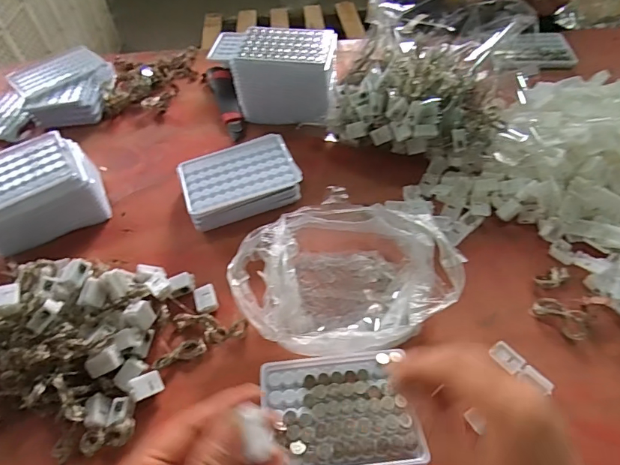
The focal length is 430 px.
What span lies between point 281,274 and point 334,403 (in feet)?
0.399

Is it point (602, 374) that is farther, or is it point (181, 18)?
point (181, 18)

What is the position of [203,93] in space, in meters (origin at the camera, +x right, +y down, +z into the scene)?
(-0.168, -0.219, 0.684)

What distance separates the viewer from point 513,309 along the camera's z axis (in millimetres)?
435

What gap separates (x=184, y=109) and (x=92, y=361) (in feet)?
1.357

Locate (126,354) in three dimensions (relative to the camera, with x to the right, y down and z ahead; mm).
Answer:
(-168, 111, 396)

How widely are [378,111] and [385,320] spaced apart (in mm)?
257

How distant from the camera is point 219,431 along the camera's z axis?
0.245 m

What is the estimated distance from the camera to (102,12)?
65.57 inches

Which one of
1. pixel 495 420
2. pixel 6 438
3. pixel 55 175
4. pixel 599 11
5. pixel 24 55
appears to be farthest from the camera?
pixel 599 11

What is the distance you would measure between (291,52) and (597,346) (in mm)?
486

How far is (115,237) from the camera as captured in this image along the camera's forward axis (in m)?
0.518

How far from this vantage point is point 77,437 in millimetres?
362

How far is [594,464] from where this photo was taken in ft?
1.142

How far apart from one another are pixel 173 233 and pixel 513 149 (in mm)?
423

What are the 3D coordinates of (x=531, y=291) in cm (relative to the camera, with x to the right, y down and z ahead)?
(22.9, 6.1, 44.8)

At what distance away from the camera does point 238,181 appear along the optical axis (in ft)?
1.645

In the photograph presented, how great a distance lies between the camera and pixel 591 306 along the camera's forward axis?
0.424m

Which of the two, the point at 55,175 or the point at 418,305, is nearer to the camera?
the point at 418,305

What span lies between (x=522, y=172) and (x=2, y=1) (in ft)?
4.096

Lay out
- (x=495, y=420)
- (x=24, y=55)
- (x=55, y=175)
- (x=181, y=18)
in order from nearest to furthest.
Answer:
(x=495, y=420), (x=55, y=175), (x=24, y=55), (x=181, y=18)

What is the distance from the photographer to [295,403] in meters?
0.370

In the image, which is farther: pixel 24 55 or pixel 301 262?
pixel 24 55
